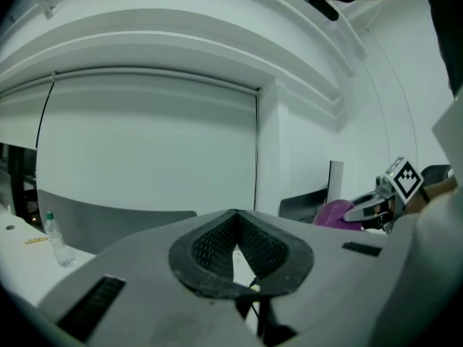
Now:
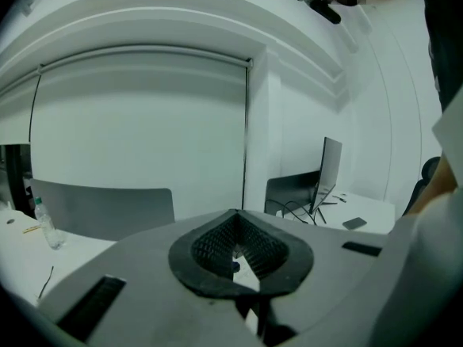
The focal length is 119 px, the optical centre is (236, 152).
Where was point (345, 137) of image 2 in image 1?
[346, 156]
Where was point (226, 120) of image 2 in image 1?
[238, 145]
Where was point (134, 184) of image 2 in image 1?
[148, 205]
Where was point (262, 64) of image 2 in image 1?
[271, 94]
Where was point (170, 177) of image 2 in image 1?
[185, 200]
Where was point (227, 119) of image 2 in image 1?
[240, 144]
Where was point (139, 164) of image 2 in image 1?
[154, 186]
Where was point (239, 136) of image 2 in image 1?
[250, 160]
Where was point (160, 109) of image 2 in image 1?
[178, 134]
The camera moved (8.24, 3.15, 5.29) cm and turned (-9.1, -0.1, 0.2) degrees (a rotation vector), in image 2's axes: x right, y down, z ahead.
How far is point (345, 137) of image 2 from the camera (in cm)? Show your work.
In image 1: (346, 156)
Lens distortion: too large to triangulate
Depth ~ 99.0 cm
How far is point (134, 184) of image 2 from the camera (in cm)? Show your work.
In image 1: (148, 205)
Lens distortion: too large to triangulate
Depth ~ 54.3 cm
